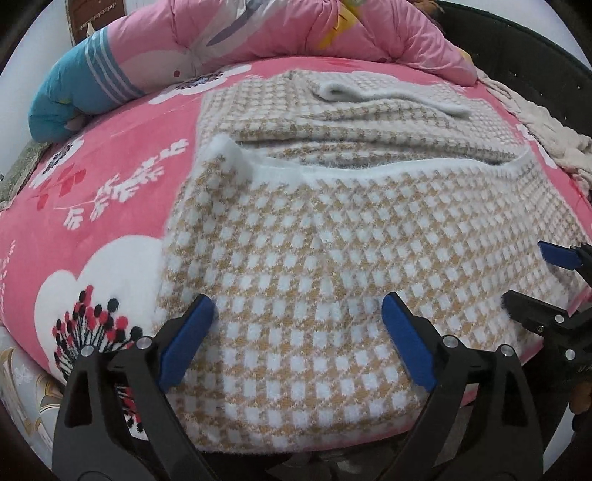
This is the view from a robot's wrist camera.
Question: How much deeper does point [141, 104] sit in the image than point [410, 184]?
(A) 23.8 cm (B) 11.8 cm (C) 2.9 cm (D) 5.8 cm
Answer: A

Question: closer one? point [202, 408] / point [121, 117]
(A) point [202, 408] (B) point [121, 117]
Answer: A

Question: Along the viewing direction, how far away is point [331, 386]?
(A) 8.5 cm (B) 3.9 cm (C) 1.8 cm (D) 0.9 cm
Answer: A

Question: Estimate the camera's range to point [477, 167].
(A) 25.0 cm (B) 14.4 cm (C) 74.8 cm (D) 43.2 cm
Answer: B

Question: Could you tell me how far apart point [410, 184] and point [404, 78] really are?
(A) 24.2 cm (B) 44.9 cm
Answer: B

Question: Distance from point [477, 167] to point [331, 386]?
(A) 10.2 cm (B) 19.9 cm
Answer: B

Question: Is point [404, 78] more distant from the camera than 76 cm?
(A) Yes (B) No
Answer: B

